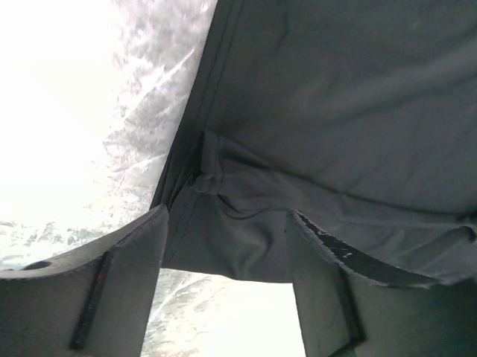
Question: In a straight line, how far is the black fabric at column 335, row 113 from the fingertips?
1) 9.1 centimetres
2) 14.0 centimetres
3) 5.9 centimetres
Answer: 2

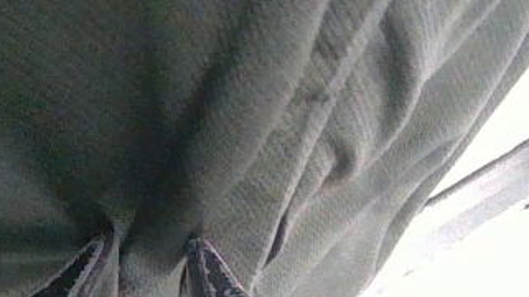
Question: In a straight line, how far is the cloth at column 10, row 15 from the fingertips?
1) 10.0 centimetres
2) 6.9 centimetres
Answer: 2

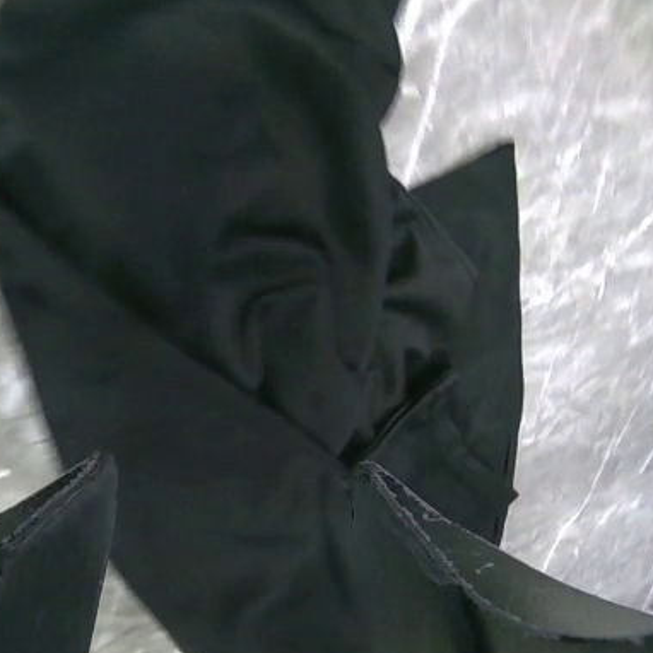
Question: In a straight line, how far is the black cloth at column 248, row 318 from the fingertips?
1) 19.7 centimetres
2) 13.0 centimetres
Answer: 2

